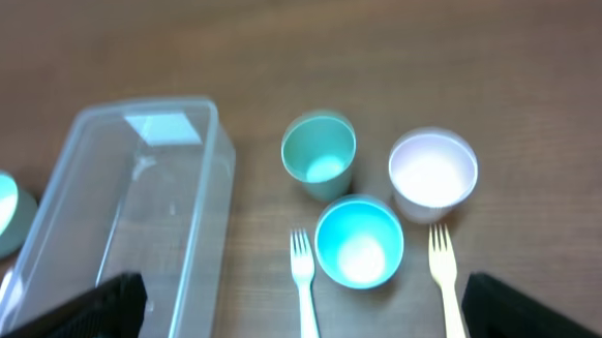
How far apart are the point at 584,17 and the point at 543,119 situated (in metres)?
0.176

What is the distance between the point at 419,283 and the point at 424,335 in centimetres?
4.8

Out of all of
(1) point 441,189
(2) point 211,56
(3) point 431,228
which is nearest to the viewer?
(1) point 441,189

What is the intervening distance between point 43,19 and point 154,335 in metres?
0.703

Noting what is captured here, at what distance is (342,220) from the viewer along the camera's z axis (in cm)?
33.0

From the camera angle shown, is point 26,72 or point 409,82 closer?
point 409,82

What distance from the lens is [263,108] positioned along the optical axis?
1.578 ft

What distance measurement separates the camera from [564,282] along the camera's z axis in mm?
321

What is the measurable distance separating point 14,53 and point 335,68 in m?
0.651

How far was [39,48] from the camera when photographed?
0.652m

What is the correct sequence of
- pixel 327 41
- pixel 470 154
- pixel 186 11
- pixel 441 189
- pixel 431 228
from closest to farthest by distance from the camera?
pixel 470 154 < pixel 441 189 < pixel 431 228 < pixel 327 41 < pixel 186 11

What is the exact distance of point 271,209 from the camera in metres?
0.411

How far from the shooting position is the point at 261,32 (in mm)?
549

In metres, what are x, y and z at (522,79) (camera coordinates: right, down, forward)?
(0.280, -0.114, 0.422)

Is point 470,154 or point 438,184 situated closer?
point 470,154

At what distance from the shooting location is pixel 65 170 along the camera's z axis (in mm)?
373

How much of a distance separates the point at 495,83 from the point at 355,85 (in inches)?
7.02

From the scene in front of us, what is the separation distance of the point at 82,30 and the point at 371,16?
0.556 metres

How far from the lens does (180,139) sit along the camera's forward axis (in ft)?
1.457

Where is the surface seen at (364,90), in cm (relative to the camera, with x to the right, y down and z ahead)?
(8.7, -10.8, 46.0)

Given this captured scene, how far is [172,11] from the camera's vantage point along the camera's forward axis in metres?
0.619

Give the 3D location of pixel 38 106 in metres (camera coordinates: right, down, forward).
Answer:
(-0.458, -0.108, 0.577)

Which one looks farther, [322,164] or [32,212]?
[32,212]
